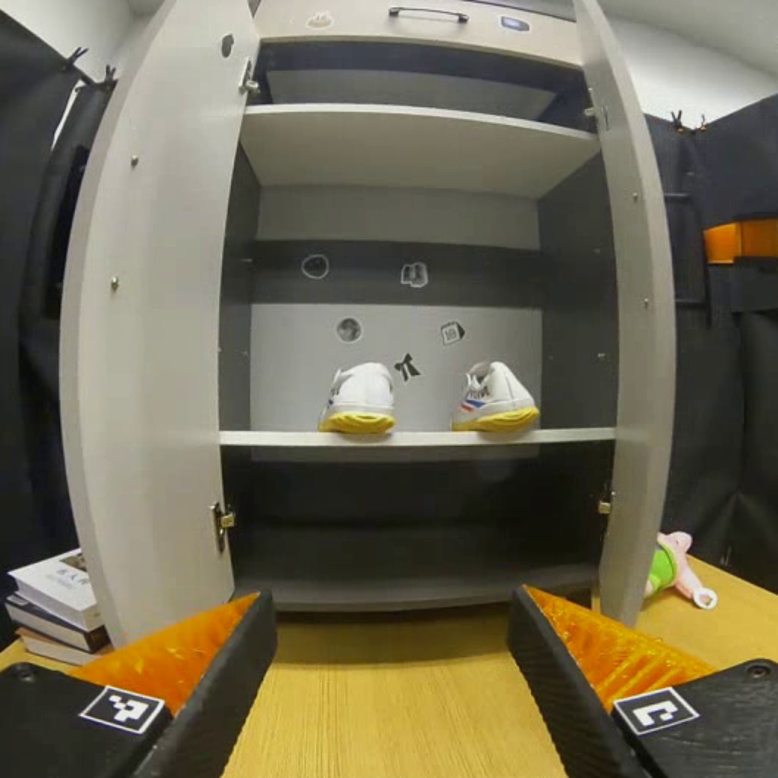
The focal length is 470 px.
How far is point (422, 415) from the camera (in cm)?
77.5
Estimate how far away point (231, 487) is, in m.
0.529
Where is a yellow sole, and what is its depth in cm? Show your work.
Location: (349, 422)
Edges: (319, 423), (393, 423)
Span in the image = 393 - 319 = 74 px
Actual span ≈ 7.5 cm
Depth = focal length * actual span / span in the image = 470 * 7.5 / 74 = 47.6 cm
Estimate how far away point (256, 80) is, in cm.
47.5
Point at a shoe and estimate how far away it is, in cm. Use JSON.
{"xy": [493, 408], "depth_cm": 46.5}
